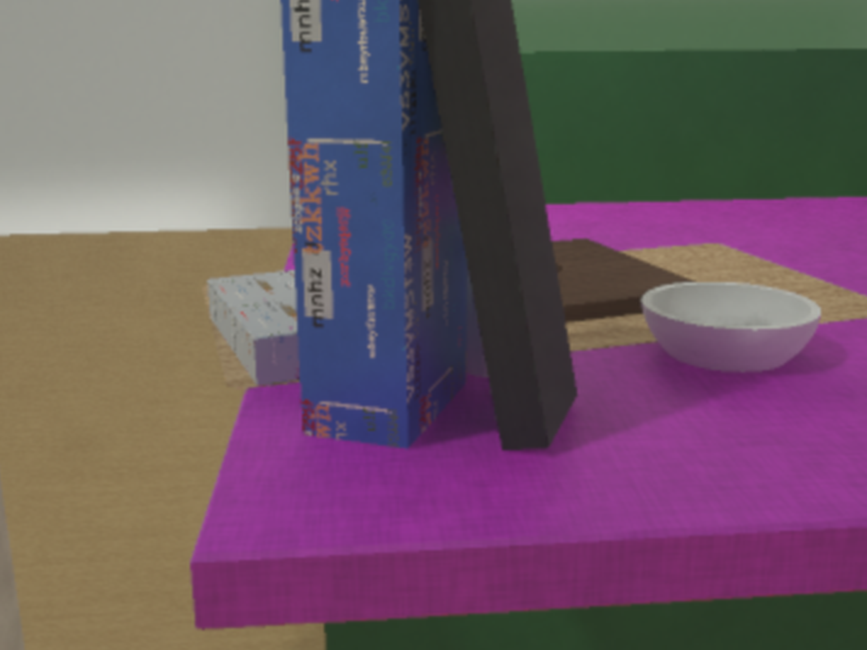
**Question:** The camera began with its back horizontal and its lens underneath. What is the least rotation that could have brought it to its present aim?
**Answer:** approx. 73°

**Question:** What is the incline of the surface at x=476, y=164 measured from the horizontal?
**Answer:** approx. 90°

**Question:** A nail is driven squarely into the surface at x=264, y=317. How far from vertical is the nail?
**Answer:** approx. 0°

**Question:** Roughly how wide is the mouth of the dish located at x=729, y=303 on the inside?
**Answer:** approx. 0.08 m

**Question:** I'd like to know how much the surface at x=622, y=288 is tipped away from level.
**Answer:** approx. 2°

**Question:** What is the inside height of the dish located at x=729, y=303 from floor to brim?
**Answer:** approx. 0.02 m

